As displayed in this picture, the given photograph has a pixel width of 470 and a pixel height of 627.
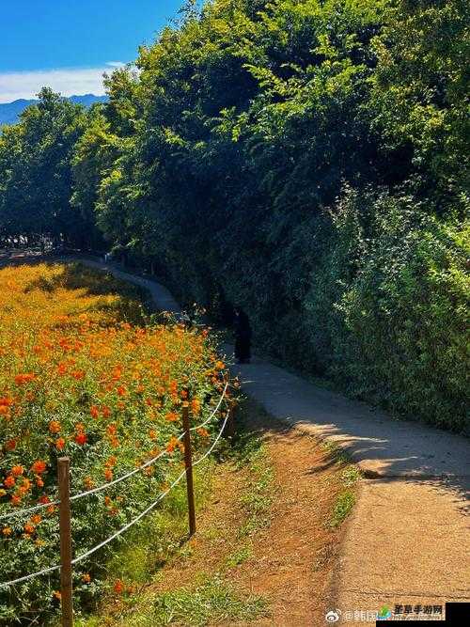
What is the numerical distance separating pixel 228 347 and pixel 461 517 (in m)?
13.5

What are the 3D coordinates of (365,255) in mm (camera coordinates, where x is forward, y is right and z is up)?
(11414, 2442, 1093)

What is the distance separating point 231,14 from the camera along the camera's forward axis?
20750 mm

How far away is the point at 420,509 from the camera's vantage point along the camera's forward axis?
219 inches

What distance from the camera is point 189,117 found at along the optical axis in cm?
1927

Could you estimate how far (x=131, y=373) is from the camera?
8.33m

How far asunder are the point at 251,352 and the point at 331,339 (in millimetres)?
5849

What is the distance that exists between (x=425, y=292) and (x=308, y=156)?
6453 millimetres

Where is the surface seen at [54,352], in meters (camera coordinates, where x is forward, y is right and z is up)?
(8.36, -2.49, -0.53)

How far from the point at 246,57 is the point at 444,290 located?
12436 millimetres

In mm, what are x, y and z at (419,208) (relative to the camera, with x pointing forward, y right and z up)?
(12117, 3678, 2097)

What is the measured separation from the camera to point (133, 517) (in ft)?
19.9

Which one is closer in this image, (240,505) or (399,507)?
(399,507)

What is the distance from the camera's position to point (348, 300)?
1083 centimetres

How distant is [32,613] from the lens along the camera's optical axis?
192 inches

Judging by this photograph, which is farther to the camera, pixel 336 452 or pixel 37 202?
pixel 37 202

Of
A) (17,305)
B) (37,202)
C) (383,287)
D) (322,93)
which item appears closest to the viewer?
(383,287)

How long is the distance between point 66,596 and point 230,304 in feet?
61.2

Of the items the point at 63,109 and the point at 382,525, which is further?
the point at 63,109

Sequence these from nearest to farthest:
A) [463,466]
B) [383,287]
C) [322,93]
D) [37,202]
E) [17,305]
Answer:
[463,466] → [383,287] → [322,93] → [17,305] → [37,202]

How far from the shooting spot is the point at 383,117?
13.4 m

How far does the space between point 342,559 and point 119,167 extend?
24210mm

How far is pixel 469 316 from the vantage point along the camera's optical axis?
7.72 m
